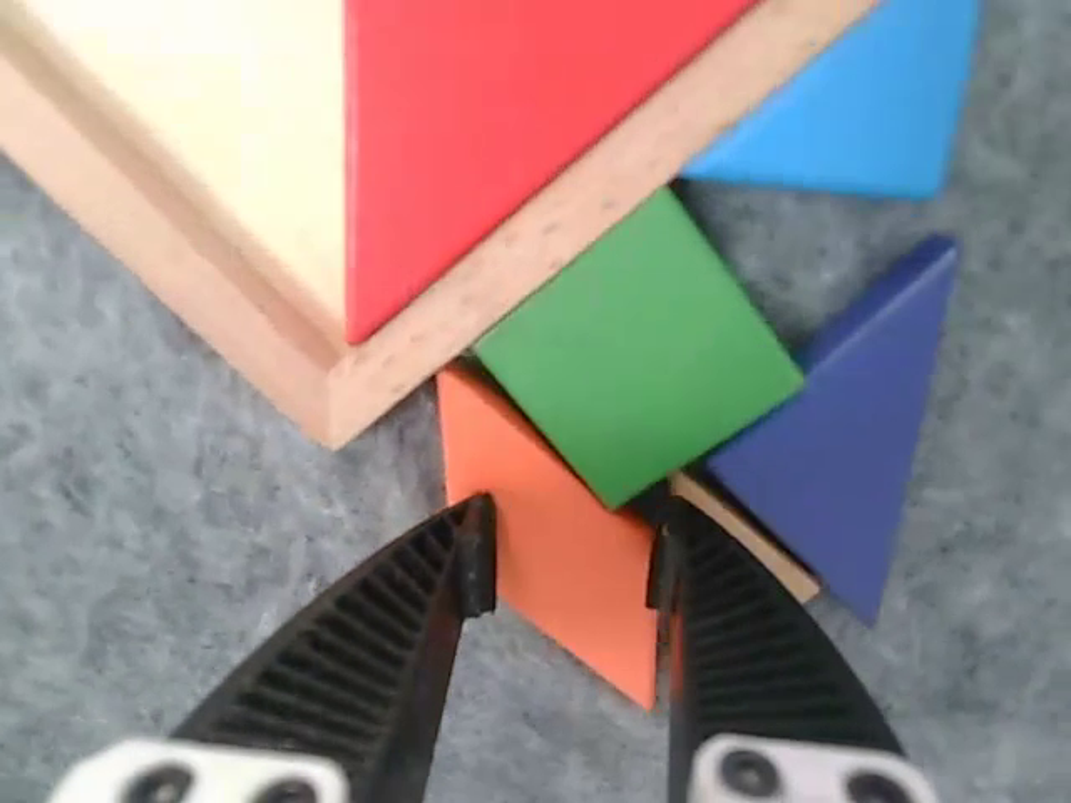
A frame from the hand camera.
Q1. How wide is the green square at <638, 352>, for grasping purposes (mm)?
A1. 35 millimetres

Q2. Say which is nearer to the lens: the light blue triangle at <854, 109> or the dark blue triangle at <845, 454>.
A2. the light blue triangle

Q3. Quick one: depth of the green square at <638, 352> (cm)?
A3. 10.8 centimetres

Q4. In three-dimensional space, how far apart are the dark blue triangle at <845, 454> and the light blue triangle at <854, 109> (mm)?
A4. 51 millimetres

